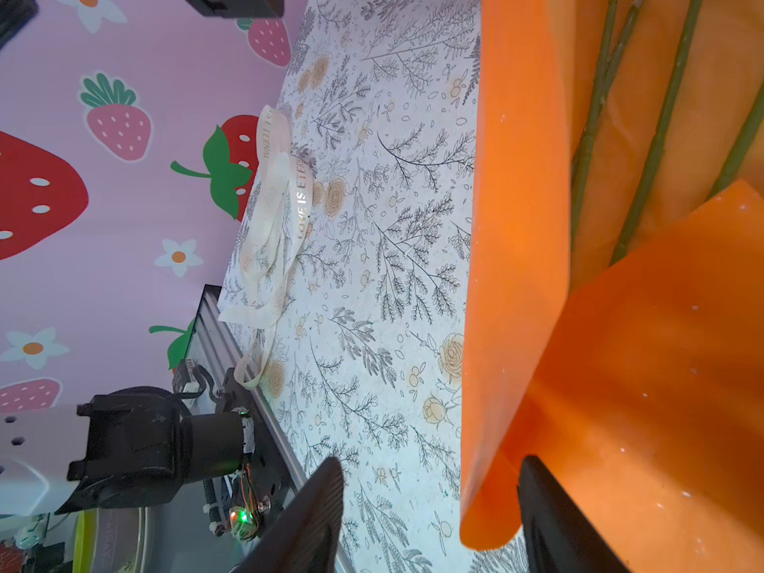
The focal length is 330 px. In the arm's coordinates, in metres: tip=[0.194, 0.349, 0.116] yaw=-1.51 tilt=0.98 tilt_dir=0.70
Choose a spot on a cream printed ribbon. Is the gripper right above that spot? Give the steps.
Cream printed ribbon: pixel (275, 214)
Going straight down, the gripper lands at: (560, 435)
Gap right in the picture ≈ -0.338 m
Gap up in the picture ≈ 0.222 m
Picture right, in the arm's axes = (cos(yaw), sin(yaw)) = (cos(-1.51), sin(-1.51)) = (0.061, -0.998)
Picture up, in the arm's axes = (-sin(yaw), cos(yaw)) = (0.998, 0.061)
Move = gap right × picture right + gap up × picture up = -0.338 × (0.061, -0.998) + 0.222 × (0.998, 0.061) = (0.201, 0.351) m
Goal = tip + move = (0.194, 0.349) + (0.201, 0.351) = (0.395, 0.700) m
Distance to move = √(0.201² + 0.351²) = 0.404 m
Lined up (within 0.02 m)? 0.404 ≥ 0.02, so no
